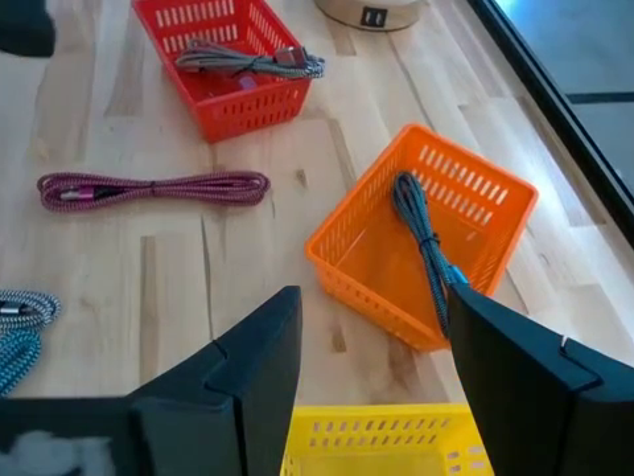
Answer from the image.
is the surface at x=110, y=45 more distant from the lens than the surface at x=547, y=388
(yes/no) -> yes
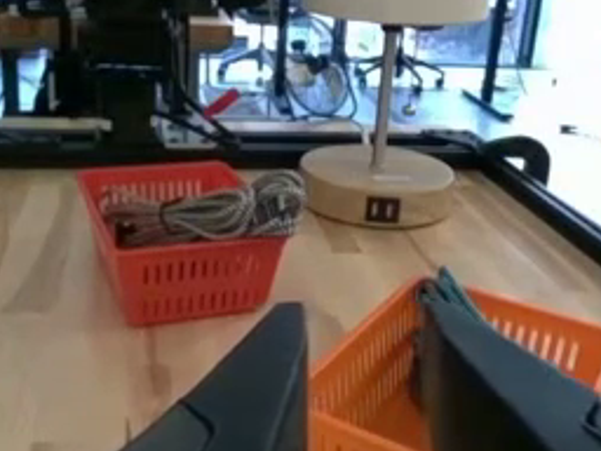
is the surface at x=590, y=355 more distant from the lens than the surface at x=566, y=221
(yes/no) -> no
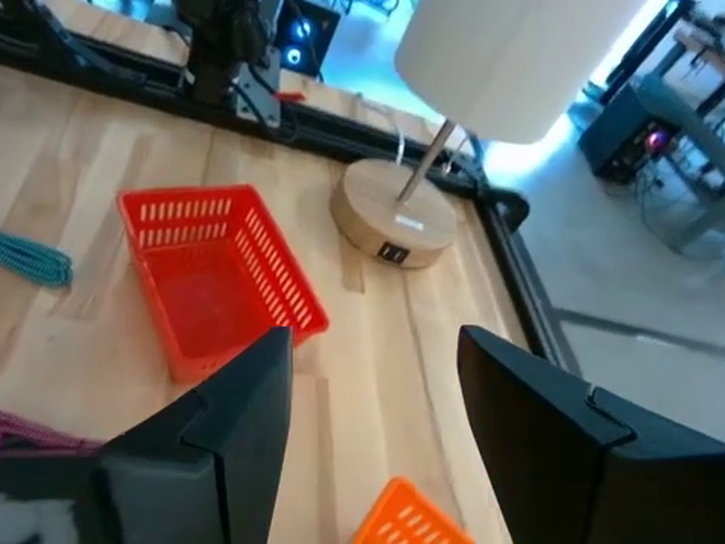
is the surface at x=663, y=148 more distant from the lens than the surface at x=546, y=253
(yes/no) -> yes
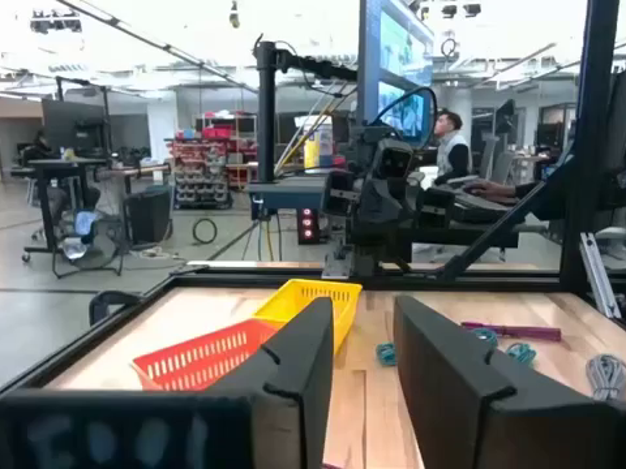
is the surface at x=457, y=413 more distant from the lens than the surface at x=81, y=124
(yes/no) -> no
